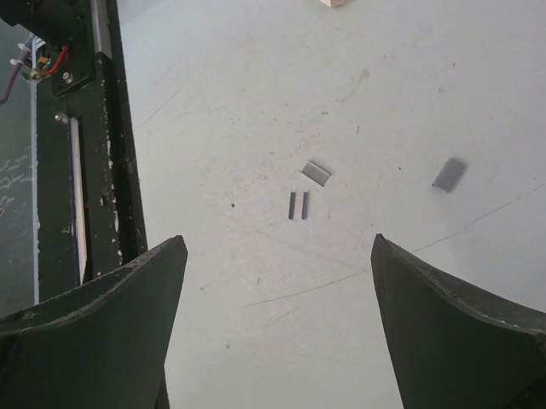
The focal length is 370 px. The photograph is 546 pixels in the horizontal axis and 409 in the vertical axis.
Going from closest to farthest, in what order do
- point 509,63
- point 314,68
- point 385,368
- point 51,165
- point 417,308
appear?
point 417,308 → point 385,368 → point 509,63 → point 314,68 → point 51,165

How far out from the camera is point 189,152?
0.400m

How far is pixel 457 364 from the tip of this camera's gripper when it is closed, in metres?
0.083

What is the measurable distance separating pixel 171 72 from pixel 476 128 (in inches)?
13.30

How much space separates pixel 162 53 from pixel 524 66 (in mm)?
385

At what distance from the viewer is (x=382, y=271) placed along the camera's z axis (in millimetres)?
132

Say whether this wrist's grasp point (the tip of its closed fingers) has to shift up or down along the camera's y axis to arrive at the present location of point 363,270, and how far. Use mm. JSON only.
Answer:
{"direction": "down", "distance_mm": 37}

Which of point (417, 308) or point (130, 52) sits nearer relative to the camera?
point (417, 308)

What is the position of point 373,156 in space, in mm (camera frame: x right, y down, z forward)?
(88, -42, 322)

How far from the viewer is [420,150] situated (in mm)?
308

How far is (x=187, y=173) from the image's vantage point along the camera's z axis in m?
0.394

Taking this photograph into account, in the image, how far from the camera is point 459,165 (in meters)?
0.292

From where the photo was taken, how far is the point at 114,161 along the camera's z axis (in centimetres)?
44.2

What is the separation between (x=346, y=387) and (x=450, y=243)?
0.138 meters

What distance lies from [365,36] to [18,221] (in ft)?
1.538

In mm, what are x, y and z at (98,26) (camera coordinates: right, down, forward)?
(-243, -248, 514)

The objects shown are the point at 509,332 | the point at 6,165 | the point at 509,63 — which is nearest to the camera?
the point at 509,332

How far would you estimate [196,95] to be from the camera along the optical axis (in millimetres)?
417

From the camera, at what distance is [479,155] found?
0.946ft

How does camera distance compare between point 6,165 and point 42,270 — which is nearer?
point 42,270

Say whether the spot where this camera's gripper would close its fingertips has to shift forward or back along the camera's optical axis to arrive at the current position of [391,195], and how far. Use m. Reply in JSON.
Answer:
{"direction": "forward", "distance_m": 0.158}

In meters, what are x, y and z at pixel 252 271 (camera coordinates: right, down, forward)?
(-0.019, 0.061, 0.338)

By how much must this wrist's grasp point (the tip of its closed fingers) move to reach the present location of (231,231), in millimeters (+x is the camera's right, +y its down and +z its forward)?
(-42, 9, 207)

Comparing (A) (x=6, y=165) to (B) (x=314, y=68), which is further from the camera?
(A) (x=6, y=165)

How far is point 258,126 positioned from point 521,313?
1.060 ft

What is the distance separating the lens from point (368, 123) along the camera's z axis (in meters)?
0.331

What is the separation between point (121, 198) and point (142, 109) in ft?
0.361
